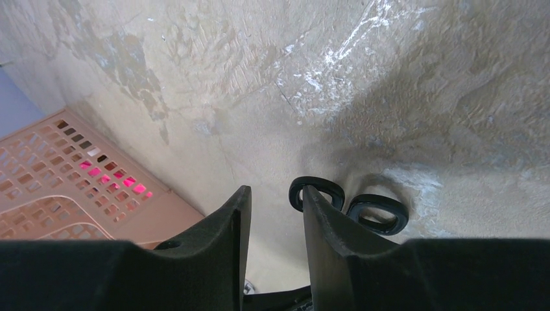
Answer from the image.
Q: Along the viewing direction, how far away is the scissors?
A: Approximately 15.0 centimetres.
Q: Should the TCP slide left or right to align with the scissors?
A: Right.
